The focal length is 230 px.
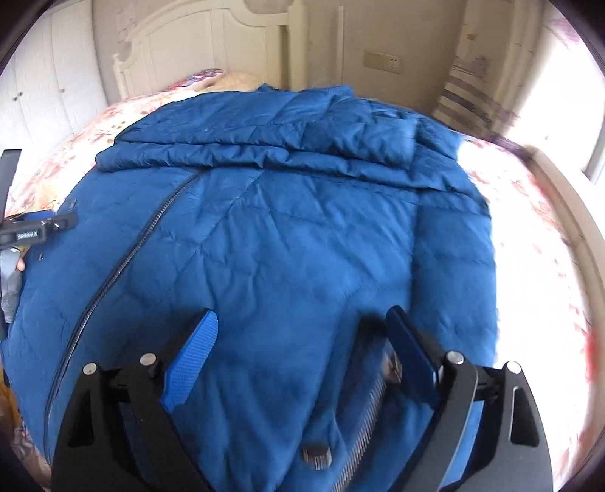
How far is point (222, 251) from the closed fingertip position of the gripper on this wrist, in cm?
6.7

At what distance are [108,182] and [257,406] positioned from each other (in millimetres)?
298

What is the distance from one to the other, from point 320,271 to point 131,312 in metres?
0.127

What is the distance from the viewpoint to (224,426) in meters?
0.085

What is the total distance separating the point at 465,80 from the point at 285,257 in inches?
33.10

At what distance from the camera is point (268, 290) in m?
0.129

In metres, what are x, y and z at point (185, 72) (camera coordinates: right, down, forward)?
(-0.700, -1.058, 0.972)

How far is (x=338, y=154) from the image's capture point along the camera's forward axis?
0.619 ft

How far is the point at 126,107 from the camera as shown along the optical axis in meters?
0.371

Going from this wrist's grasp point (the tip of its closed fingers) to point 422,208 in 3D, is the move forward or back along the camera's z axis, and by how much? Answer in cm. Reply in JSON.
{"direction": "forward", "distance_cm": 2.6}

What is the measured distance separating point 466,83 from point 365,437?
2.924 feet

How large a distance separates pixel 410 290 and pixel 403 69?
1.093 m

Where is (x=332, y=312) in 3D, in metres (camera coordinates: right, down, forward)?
(0.016, 0.033, 0.119)

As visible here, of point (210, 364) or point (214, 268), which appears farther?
point (214, 268)

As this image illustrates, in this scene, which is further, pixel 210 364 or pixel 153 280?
pixel 153 280

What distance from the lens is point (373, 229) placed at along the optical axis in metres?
0.146

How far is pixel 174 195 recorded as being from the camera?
7.30 inches

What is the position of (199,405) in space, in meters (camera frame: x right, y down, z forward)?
(-0.052, 0.079, 0.090)

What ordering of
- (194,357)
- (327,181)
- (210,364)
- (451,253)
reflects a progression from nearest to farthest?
(194,357) → (210,364) → (451,253) → (327,181)

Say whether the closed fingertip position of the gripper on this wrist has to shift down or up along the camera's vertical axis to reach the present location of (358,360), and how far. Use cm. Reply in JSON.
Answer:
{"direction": "down", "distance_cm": 1.9}

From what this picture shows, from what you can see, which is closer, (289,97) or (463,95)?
(289,97)

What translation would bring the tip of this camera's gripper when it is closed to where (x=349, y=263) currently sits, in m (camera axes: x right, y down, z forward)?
(0.026, -0.028, 0.003)

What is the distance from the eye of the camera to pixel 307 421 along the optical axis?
88 mm

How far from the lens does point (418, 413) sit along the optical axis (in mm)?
80

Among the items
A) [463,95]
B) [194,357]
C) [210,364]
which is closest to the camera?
[194,357]

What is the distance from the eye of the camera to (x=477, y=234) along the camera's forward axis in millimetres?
136

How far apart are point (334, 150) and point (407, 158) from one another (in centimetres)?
6.3
